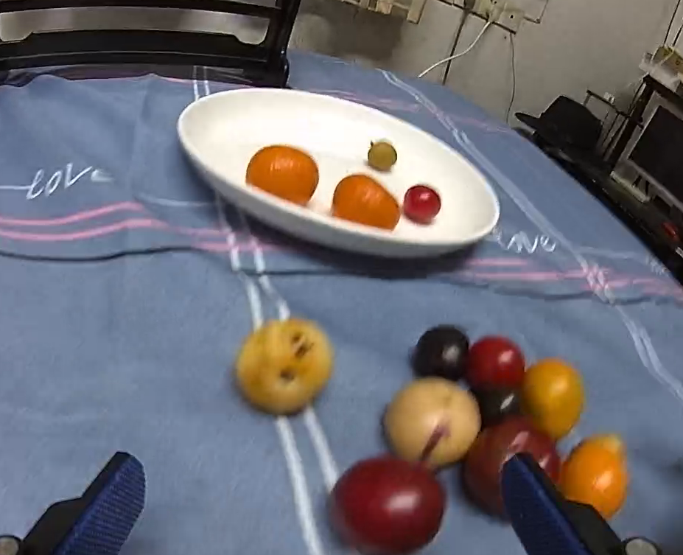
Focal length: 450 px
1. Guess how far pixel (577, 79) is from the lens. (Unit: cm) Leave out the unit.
137.0
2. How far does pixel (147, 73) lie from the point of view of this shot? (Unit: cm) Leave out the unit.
46.1
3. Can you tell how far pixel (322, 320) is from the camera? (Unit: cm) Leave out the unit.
23.3
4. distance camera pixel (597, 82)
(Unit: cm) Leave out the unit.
139.1
